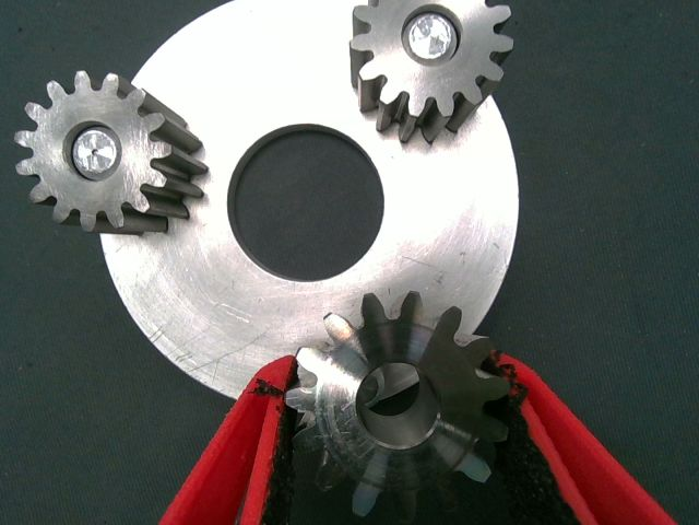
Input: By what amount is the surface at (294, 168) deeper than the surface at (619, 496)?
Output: about 8.5 centimeters
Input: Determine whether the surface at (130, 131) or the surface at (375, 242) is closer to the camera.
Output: the surface at (130, 131)
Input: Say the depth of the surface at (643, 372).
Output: about 14.9 centimeters
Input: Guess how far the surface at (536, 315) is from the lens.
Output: about 14.7 centimeters
